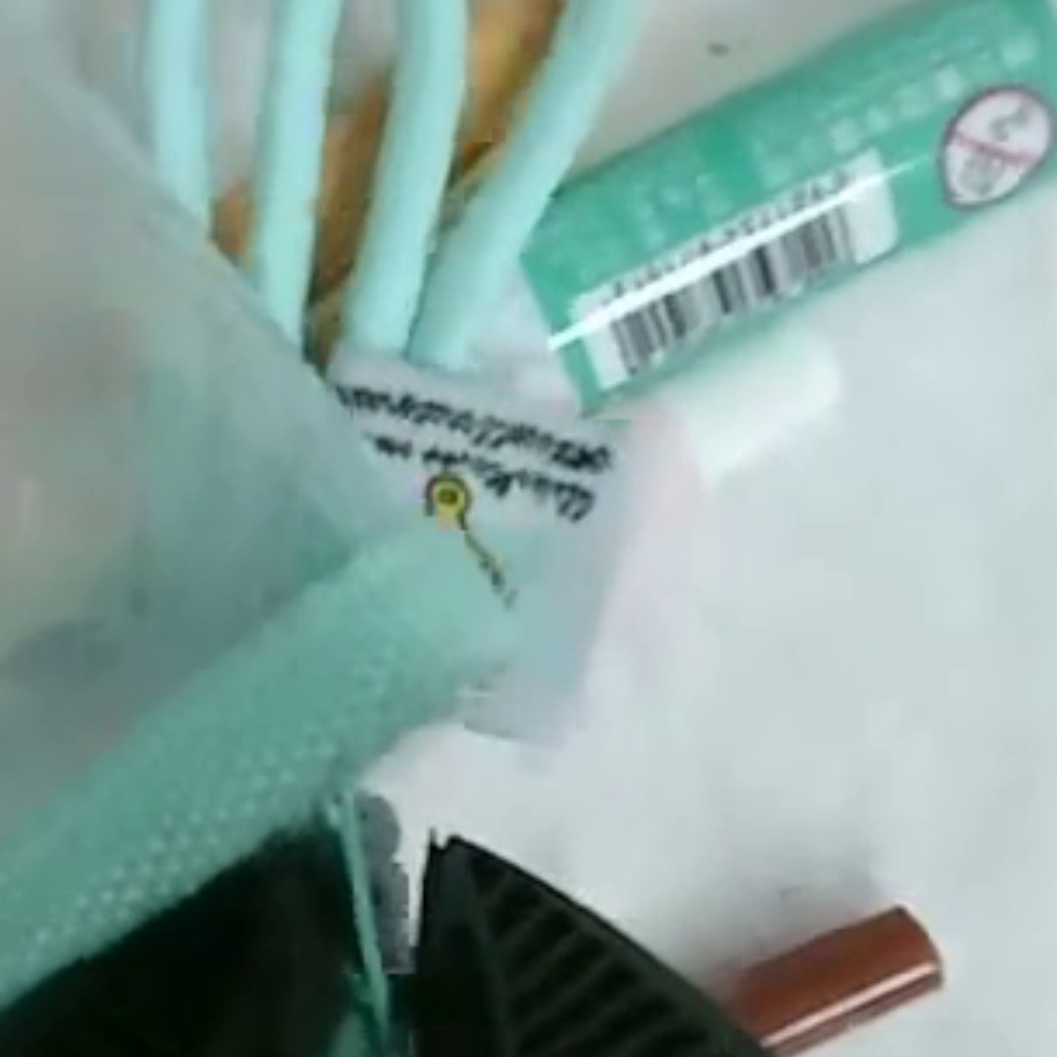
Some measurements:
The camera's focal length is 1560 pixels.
> Suppose a haze effect is added that grows stronger toward the top of the picture; which of the white tag located at (x=500, y=490) or the green tube looks hazier?
the green tube
> After rotating the image 180 degrees, would the green tube be shown lower than the white tag located at (x=500, y=490)?
yes
> If I put my fingers on the left side of the round red-ringed sign, from the camera's view, are they between the round red-ringed sign and the white tag located at (x=500, y=490)?
yes
> A card covers exactly one half of the image, left or right. Which half must it be if the barcode is hidden?
right
> To move the view from the round red-ringed sign over to the barcode, should the camera pan left or right?
left
> Which side of the green tube, right or left as the camera sees it, would you poke so that it slides closer to the white tag located at (x=500, y=490)?
right
